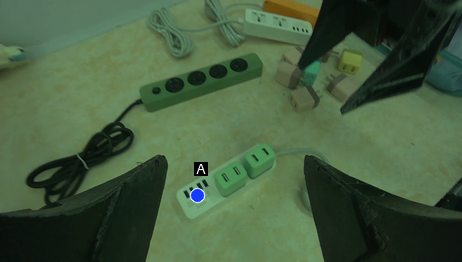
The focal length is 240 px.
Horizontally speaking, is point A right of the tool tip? no
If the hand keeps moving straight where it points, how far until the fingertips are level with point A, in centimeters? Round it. 7
